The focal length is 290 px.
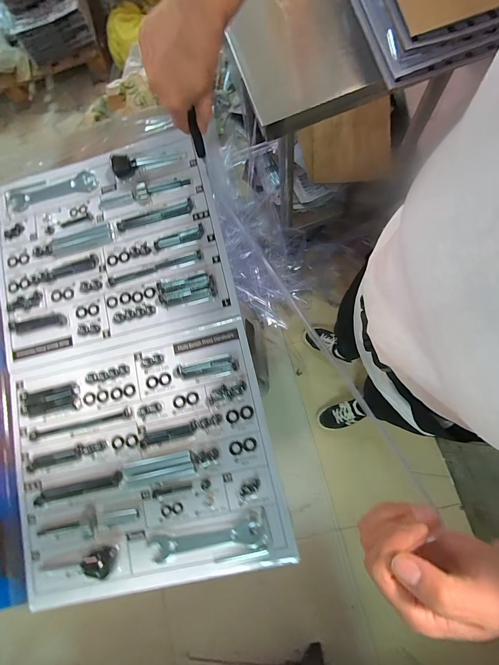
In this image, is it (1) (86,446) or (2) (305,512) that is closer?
(1) (86,446)

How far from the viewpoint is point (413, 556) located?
196 millimetres

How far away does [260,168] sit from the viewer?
50.91 inches

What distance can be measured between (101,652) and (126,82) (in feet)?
9.564

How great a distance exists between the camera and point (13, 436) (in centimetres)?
46.8

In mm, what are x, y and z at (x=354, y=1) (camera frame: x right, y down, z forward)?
(254, -797, 741)

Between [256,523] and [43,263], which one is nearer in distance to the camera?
[256,523]

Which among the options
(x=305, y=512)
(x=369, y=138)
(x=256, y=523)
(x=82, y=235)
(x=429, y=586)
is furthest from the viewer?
(x=305, y=512)

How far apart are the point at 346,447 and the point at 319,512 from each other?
30.3cm

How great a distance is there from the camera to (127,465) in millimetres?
424

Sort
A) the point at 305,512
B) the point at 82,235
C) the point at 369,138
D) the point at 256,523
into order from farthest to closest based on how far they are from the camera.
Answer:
the point at 305,512, the point at 369,138, the point at 82,235, the point at 256,523

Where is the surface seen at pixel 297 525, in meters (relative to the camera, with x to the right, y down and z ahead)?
(0.211, 0.856, 1.276)

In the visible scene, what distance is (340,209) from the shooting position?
1.330 metres

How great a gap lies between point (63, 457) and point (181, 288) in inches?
12.39

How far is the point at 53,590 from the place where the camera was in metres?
0.417

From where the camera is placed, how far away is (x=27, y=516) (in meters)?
0.443

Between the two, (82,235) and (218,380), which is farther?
(82,235)

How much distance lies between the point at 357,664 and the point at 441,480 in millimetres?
803

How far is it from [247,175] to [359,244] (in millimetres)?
598

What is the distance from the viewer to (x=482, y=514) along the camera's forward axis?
1.043m

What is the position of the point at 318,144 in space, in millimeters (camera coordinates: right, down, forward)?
(266, -722, 1163)

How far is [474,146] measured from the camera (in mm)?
179

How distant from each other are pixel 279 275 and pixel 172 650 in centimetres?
177.2
